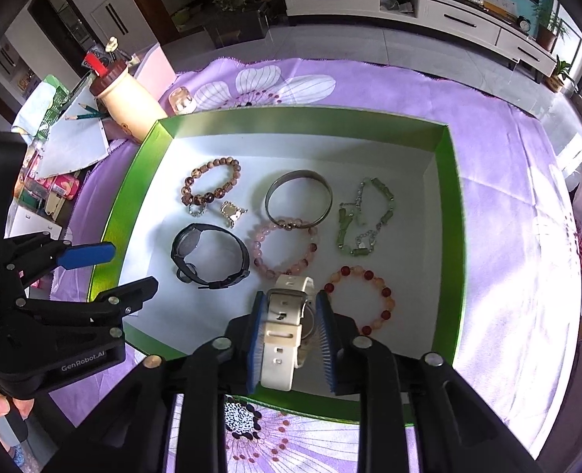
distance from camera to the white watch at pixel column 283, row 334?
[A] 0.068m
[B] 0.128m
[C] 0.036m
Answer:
[B]
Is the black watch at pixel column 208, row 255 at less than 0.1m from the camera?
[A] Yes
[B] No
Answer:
[B]
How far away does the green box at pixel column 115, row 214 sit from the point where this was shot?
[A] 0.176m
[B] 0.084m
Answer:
[A]
